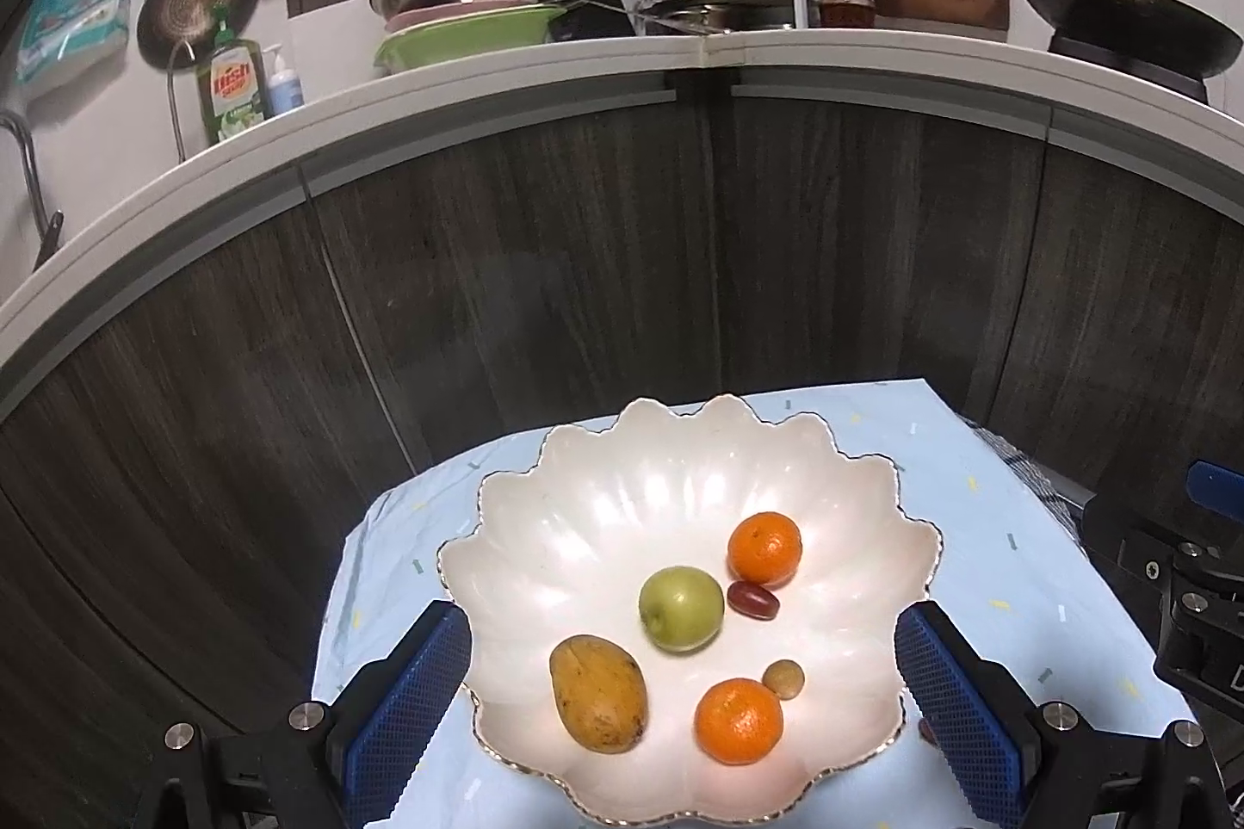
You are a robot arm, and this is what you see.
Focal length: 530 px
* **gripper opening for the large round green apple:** 47 mm.
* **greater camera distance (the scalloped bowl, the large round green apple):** The scalloped bowl.
